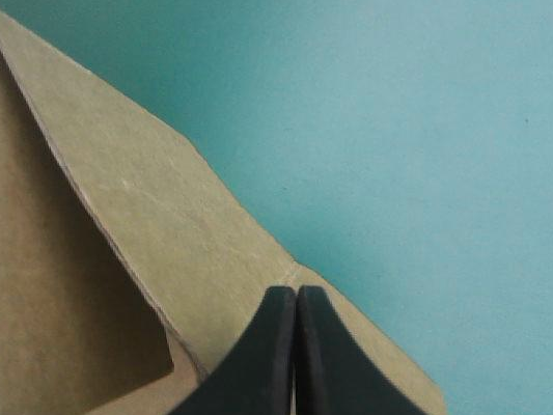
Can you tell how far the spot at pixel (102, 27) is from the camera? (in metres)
0.295 metres
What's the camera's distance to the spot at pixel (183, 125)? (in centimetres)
29.1 centimetres
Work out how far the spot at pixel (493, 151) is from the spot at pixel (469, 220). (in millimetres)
40 millimetres
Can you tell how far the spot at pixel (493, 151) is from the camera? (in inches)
10.9 inches
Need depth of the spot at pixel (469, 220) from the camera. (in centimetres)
27.7 centimetres
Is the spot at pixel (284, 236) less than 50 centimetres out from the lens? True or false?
true
